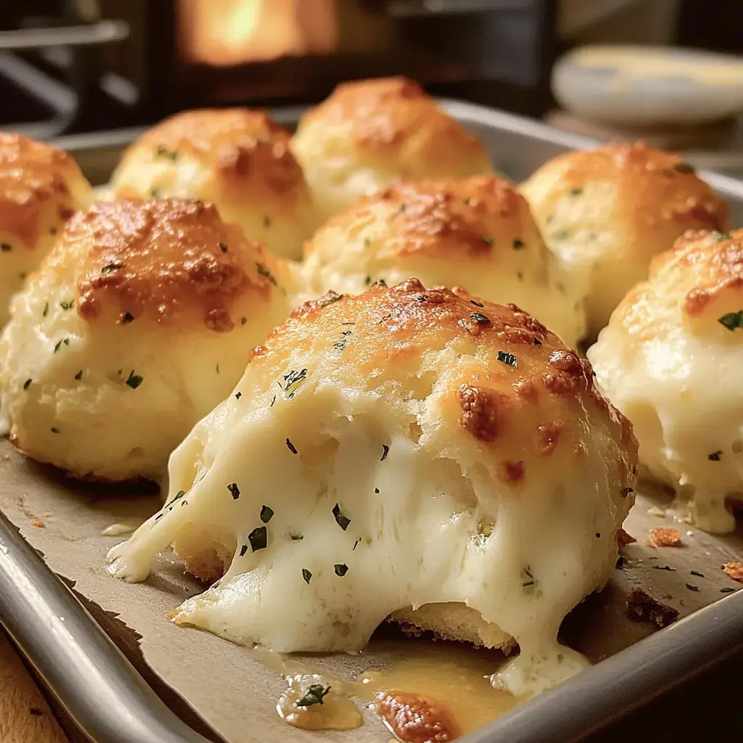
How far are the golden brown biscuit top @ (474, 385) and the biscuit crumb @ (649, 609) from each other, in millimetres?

51 mm

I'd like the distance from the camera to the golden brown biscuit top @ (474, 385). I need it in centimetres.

24.3 cm

